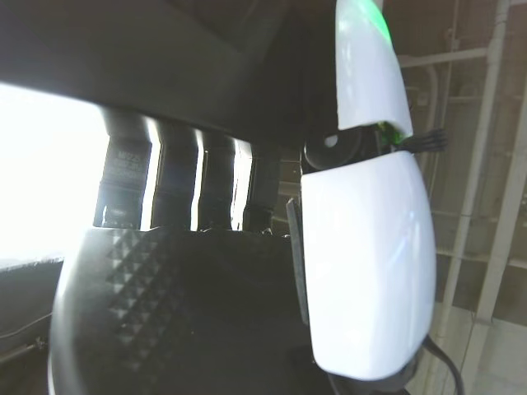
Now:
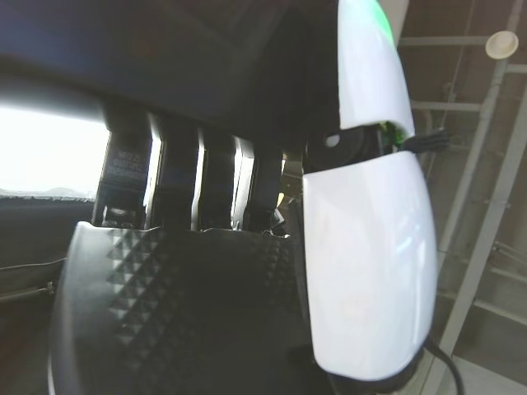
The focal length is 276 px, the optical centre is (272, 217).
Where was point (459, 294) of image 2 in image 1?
[491, 256]
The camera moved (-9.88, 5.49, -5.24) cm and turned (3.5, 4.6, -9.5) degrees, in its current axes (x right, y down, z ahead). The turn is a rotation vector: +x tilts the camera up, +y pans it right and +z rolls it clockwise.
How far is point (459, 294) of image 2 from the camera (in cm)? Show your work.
Same point in image 1: (491, 256)
Lens distortion: too large to triangulate
Depth ≈ 222.4 cm
